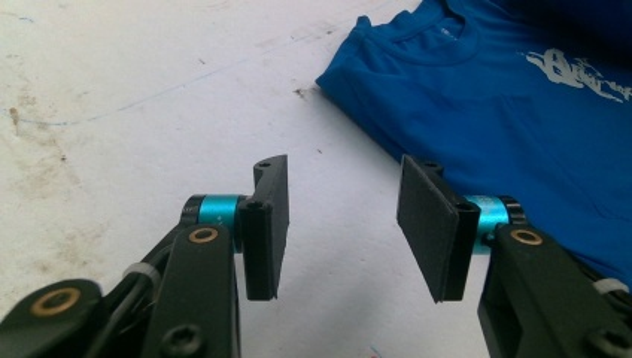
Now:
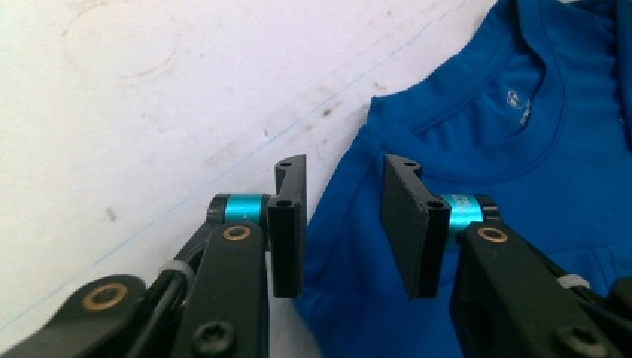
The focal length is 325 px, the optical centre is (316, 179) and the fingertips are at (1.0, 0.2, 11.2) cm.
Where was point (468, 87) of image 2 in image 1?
[417, 25]
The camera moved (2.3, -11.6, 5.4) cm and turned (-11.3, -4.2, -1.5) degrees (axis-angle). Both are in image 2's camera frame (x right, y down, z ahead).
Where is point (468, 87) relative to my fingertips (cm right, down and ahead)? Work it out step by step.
Same point in image 1: (417, 25)
Lens distortion: small
Without the rotation = (417, 25) rotated by (11.3, 4.2, 1.5) degrees = (464, -65)
Disparity in y = -65 - 87 = -152 px
Pixels from centre = -65 - 179 = -244 px
Depth = (focal length * move down - pixels from centre * move ahead) / disparity = (325 * (-11.6) - (-244) * 5.4) / (-152) = (-3770 - (-1317.6)) / (-152) = -2452.4 / (-152) = 16.1 cm
Right of the camera = (x - centre x) * depth / focal length = (468 - 316) * 16.1 / 325 = 7.5 cm
Down from the camera = (y - centre y) * depth / focal length = (87 - 179) * 16.1 / 325 = -4.6 cm
From the fingertips = (right, down, depth) - fingertips = (7.5, -4.6, 16.1) - (1.0, 0.2, 11.2) = (6.5, -4.8, 4.9) cm
Would the fingertips close on that exact spot? no
